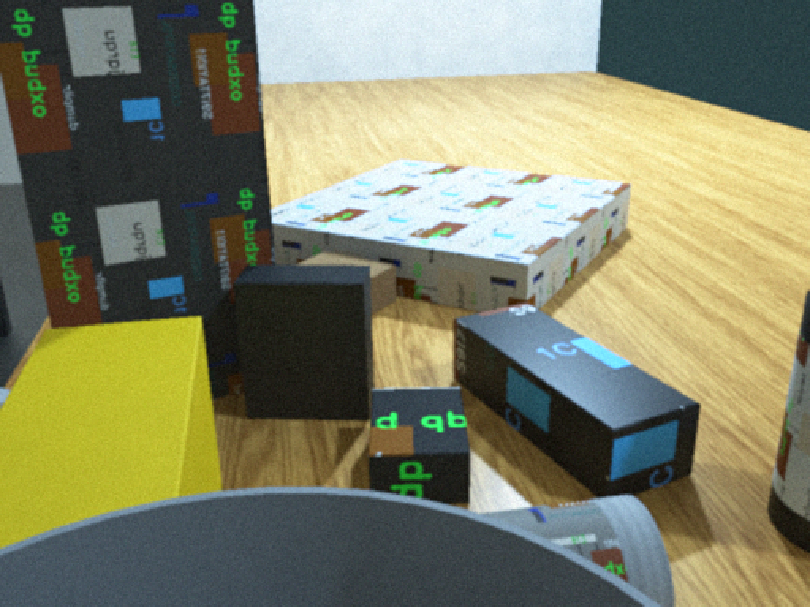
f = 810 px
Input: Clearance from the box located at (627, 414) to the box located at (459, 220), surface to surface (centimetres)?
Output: 6.2
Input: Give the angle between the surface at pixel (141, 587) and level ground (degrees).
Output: 87
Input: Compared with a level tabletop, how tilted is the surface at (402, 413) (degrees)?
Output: 0
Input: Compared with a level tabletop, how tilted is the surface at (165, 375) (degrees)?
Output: 0
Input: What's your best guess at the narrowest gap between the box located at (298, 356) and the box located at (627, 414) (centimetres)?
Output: 4.9
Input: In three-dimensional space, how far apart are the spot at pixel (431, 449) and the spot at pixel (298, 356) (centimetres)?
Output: 10.0
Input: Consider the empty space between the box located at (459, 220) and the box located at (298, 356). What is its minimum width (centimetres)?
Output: 13.9
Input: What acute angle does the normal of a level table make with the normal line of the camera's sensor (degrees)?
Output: 68
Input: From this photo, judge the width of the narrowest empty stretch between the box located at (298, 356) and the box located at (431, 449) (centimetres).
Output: 1.3
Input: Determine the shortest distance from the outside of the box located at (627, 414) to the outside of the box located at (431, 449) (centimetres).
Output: 2.6
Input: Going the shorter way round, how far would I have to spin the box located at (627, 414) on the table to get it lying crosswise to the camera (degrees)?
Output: 64
